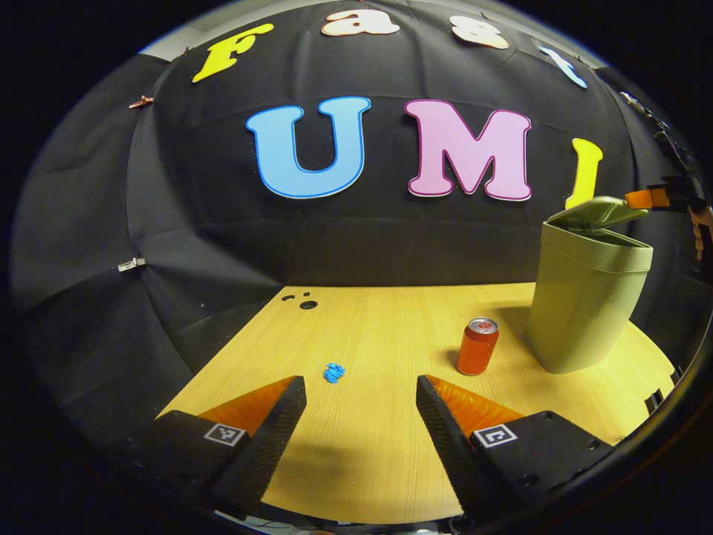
The distance from the camera to the spot at pixel x=188, y=247 exceeds that to the spot at pixel x=423, y=151 by 0.133 m.
The image puts the spot at pixel x=344, y=347 at a depth of 0.476 m.
The estimated depth of the spot at pixel x=354, y=357 from the camera is 0.441 m.
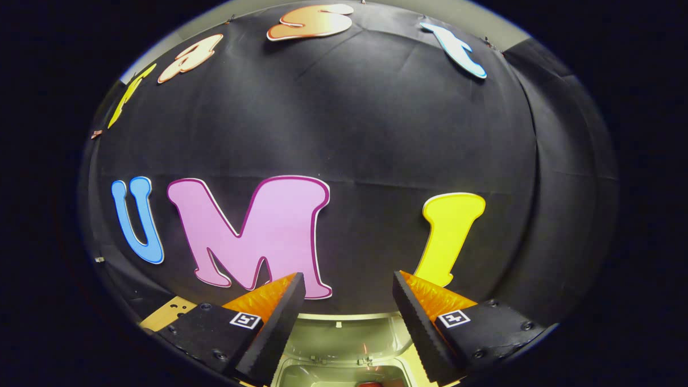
The distance from the camera to the spot at pixel x=204, y=263 exceeds that to the spot at pixel x=330, y=63 by 0.055 m.
The image puts the spot at pixel x=389, y=166 at a depth of 0.278 m.
The estimated depth of the spot at pixel x=343, y=163 from the camera is 0.273 m.
